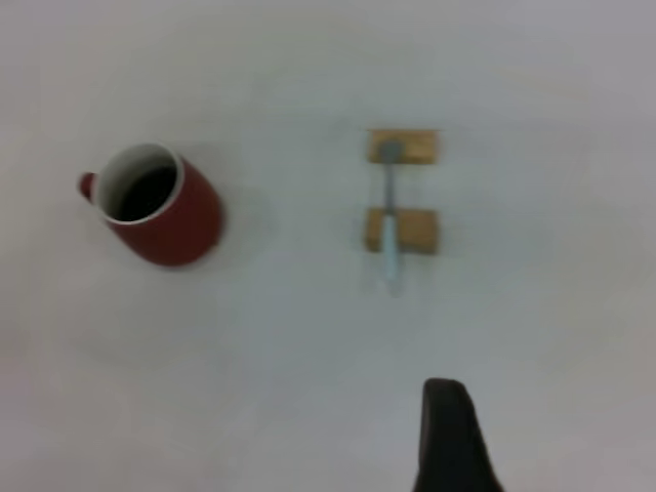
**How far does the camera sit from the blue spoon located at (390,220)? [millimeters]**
Depth: 519 mm.

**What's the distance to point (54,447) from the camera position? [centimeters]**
Roughly 52.7 cm.

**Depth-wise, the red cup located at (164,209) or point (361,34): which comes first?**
Pretty sure it's the red cup located at (164,209).

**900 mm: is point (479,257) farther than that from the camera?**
no

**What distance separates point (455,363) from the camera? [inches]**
19.3 in or so.

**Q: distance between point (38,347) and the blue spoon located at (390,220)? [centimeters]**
That's roughly 33.6 cm.

